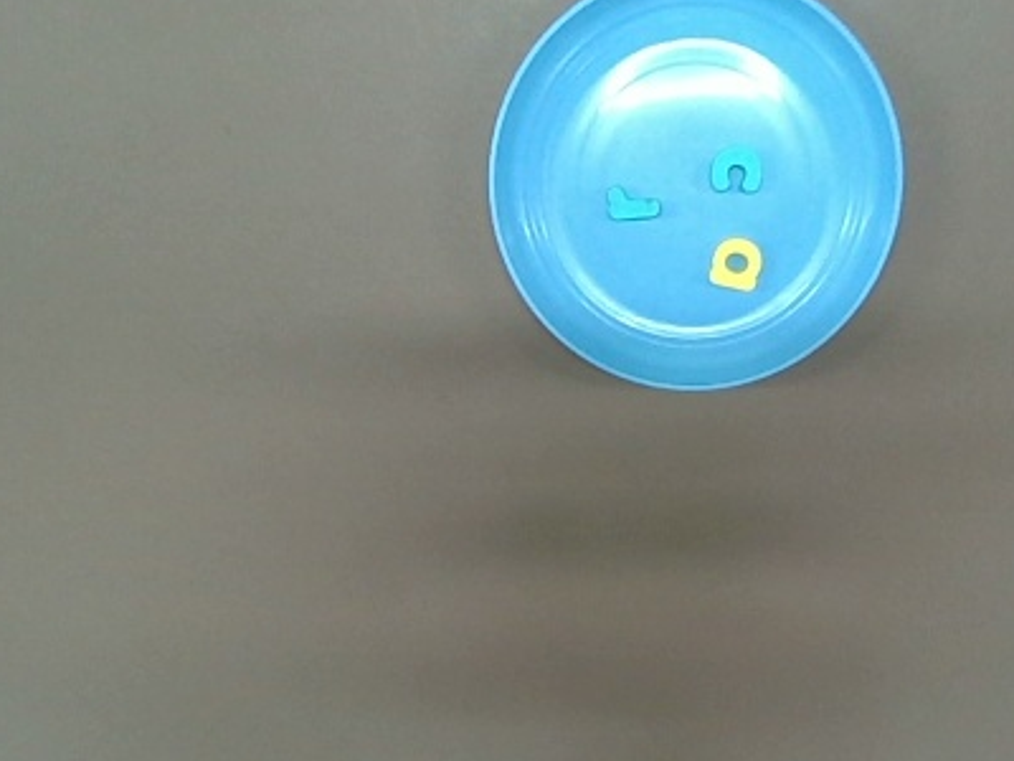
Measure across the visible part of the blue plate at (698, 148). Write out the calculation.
Real size ~ 19.7 cm
Edges: (490, 177), (901, 177)
Size in the image = 901 - 490 = 411 px
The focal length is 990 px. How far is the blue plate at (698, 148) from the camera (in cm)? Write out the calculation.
Distance from the camera = focal length * real size / size in the image = 990 * 19.7 / 411 = 47.5 cm
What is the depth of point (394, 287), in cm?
51.6
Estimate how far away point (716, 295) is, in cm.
50.5
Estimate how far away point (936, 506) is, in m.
0.544
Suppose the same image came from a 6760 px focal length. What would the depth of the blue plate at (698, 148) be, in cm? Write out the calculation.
Distance from the camera = focal length * real size / size in the image = 6760 * 19.7 / 411 = 324.0 cm
